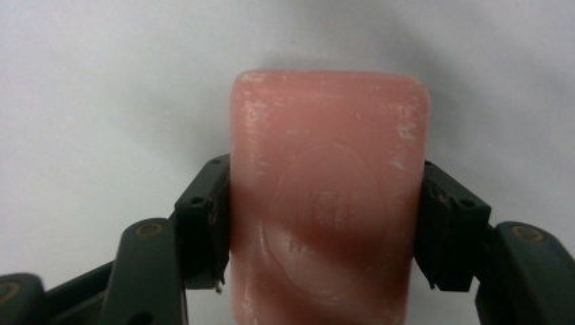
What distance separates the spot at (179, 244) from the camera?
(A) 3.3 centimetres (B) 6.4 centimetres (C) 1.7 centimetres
(B) 6.4 centimetres
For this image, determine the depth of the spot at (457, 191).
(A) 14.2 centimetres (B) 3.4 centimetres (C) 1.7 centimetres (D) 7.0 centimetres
(D) 7.0 centimetres
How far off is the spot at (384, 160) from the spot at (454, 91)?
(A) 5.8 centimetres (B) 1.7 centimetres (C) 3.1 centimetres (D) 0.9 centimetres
(A) 5.8 centimetres
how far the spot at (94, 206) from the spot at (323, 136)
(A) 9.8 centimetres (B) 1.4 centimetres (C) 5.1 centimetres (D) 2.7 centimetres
(A) 9.8 centimetres
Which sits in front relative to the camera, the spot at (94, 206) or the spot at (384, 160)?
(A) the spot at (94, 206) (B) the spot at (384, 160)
(B) the spot at (384, 160)
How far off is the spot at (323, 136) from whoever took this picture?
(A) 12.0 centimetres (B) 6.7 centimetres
(B) 6.7 centimetres
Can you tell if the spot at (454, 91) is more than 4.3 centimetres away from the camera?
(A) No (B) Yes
(B) Yes
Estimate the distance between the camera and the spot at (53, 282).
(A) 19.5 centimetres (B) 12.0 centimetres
(B) 12.0 centimetres
